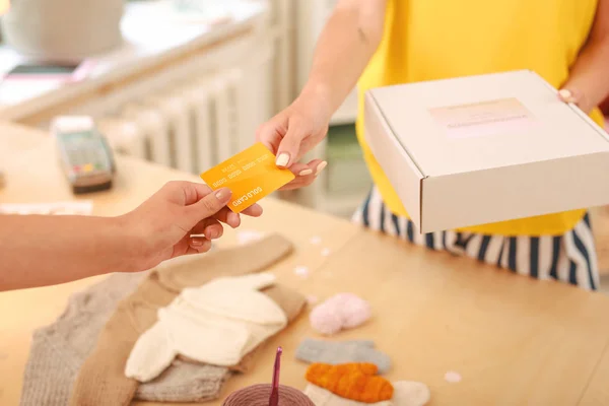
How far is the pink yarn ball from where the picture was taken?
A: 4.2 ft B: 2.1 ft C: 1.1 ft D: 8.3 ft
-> A
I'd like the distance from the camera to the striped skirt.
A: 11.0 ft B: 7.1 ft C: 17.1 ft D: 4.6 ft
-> D
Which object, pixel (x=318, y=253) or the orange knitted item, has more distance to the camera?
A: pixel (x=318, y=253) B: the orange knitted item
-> A
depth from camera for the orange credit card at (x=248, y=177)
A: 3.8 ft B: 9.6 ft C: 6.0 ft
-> A
